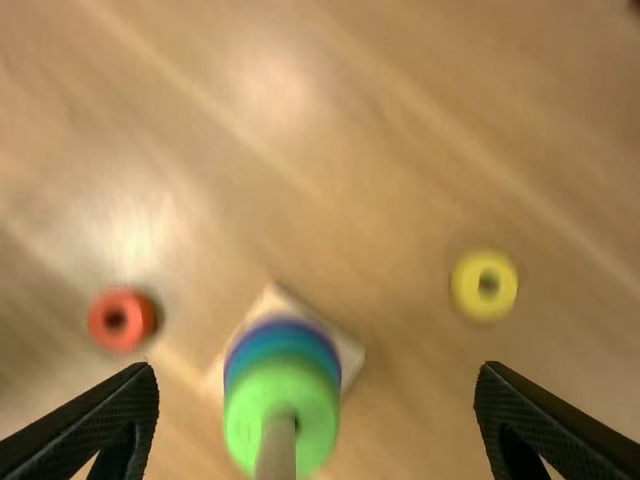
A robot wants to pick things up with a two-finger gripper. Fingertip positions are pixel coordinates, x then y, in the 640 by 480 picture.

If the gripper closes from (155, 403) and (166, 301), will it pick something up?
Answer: No

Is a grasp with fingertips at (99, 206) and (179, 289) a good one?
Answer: No

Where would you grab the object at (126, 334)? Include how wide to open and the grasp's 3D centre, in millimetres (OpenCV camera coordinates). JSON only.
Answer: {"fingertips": [[115, 276], [141, 359]], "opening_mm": 62, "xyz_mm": [-133, 55, 277]}

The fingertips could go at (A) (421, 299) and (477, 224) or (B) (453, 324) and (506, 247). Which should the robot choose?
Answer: B

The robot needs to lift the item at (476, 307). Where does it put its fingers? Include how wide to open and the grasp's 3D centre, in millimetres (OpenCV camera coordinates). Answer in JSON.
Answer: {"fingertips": [[476, 326], [482, 239]], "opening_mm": 67, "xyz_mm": [126, 31, 295]}

